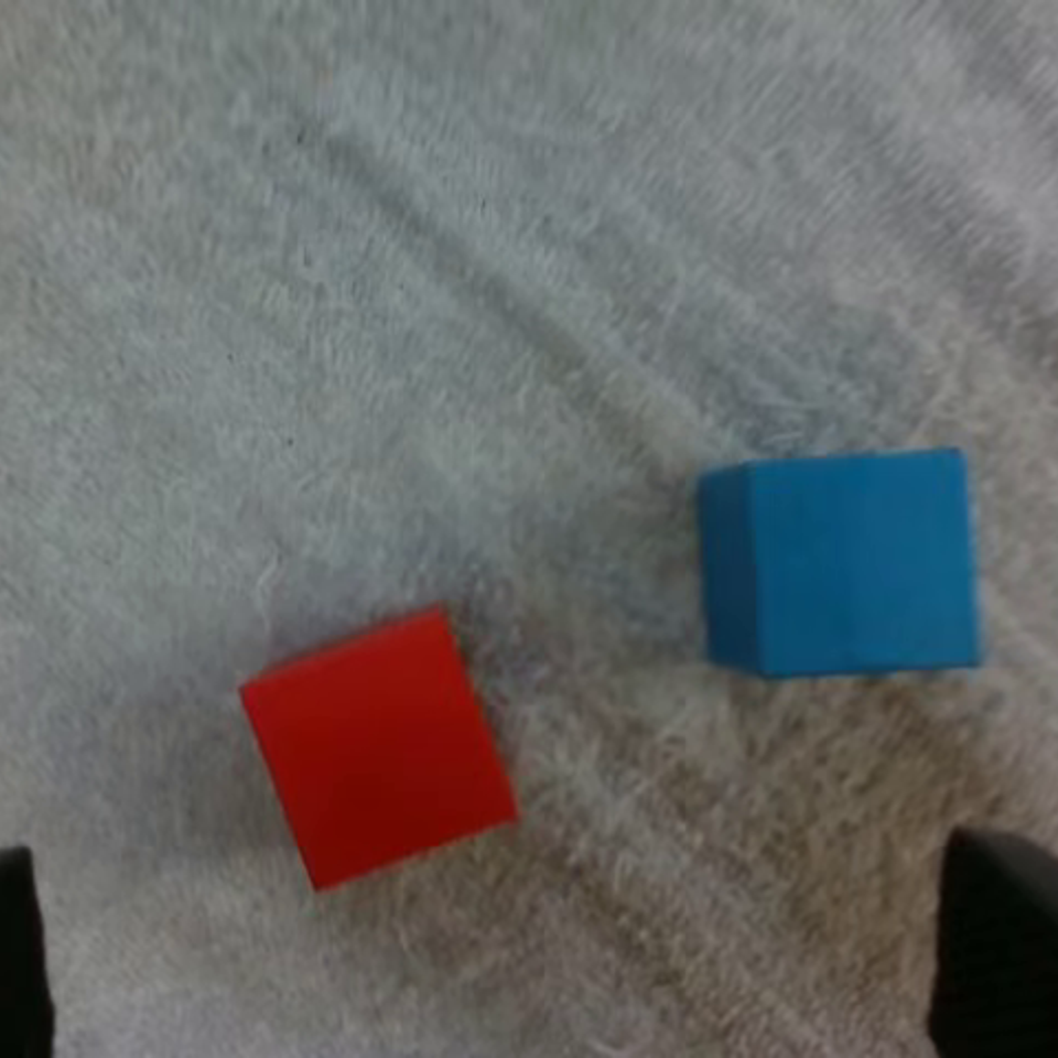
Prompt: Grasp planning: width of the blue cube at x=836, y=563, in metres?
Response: ~0.048 metres

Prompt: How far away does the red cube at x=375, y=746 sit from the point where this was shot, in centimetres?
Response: ~23.2 centimetres

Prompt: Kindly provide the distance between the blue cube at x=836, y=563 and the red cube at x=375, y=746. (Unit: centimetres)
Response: ~8.5 centimetres

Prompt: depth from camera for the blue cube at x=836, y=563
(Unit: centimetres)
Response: ~22.9 centimetres

